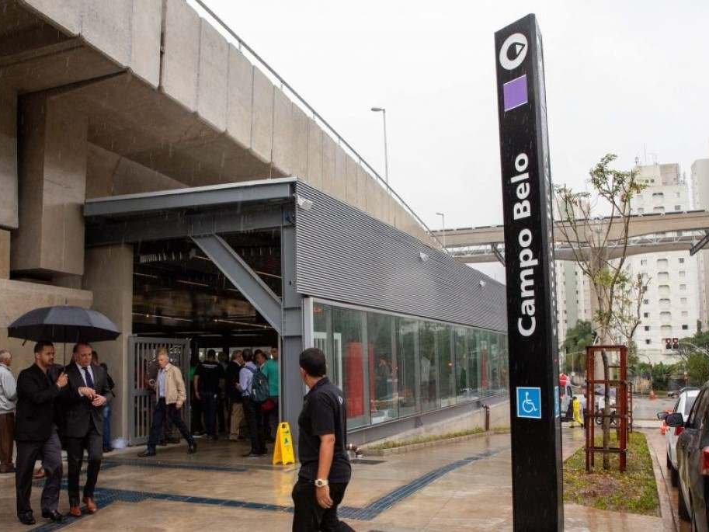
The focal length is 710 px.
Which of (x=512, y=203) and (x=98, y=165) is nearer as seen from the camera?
(x=512, y=203)

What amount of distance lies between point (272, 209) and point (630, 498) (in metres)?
6.79

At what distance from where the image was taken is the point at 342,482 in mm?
4325

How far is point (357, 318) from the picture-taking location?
45.8ft

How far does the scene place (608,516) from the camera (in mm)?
7234

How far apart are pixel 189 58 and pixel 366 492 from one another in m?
7.76

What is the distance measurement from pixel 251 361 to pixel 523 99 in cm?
835

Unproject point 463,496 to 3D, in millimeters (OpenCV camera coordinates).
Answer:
(1273, 2680, 8270)

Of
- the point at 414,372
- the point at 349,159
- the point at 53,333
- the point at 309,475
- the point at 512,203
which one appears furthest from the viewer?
the point at 349,159

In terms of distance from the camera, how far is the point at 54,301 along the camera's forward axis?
1165 centimetres

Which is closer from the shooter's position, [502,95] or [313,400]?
[313,400]

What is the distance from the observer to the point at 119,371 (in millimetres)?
12562

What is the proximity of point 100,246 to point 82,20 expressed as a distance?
4.85 m

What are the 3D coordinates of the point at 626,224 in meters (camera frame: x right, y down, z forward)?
(5.04, -0.76, 13.16)

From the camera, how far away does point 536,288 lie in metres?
5.45

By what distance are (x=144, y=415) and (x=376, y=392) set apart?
458 centimetres

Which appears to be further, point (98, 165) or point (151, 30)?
point (98, 165)

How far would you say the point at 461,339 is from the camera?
22953 millimetres

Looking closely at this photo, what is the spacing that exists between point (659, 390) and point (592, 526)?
6876 cm

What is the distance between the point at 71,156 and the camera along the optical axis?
12233 mm

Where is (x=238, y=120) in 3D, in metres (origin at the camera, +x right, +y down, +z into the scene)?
(-2.24, -2.79, 13.73)

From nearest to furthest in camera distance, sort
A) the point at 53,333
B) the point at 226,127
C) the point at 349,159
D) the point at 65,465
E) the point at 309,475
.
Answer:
the point at 309,475
the point at 53,333
the point at 65,465
the point at 226,127
the point at 349,159

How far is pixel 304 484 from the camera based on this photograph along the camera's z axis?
4280mm
